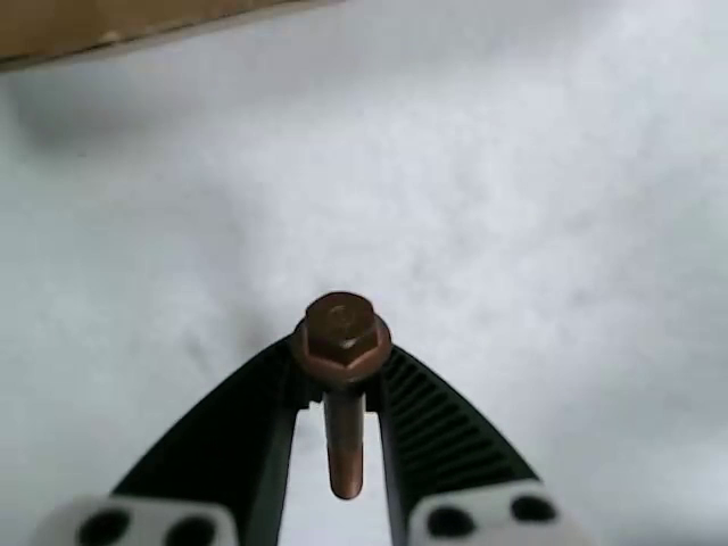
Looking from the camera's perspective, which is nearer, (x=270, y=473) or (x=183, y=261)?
(x=270, y=473)

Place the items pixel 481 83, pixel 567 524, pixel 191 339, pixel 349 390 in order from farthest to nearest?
1. pixel 191 339
2. pixel 481 83
3. pixel 349 390
4. pixel 567 524

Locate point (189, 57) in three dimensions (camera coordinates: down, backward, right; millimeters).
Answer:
(-60, -143, -49)

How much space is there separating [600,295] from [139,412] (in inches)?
6.88

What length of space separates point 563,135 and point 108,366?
0.17 m

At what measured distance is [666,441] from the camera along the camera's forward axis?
0.20 m

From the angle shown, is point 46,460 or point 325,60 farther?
point 46,460

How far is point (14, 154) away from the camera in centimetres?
15.5

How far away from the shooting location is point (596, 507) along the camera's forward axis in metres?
0.22

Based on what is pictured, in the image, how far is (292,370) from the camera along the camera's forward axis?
118 mm

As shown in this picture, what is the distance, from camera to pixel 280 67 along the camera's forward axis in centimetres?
14.4

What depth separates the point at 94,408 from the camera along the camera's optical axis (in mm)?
197

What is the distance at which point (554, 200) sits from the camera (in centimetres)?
16.4

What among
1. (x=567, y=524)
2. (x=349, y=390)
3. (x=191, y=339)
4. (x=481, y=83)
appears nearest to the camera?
(x=567, y=524)

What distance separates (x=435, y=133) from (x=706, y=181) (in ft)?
0.29

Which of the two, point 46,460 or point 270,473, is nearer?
point 270,473

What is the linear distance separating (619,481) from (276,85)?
0.20m

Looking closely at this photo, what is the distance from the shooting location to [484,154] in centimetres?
15.7

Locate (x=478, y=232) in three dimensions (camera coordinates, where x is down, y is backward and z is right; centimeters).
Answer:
(-1.3, -16.8, 3.7)

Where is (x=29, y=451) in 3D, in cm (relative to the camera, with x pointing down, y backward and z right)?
(7.1, -20.5, -13.4)

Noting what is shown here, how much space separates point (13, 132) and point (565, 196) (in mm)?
169

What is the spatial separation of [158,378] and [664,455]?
7.91 inches

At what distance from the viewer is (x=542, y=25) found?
0.463 feet
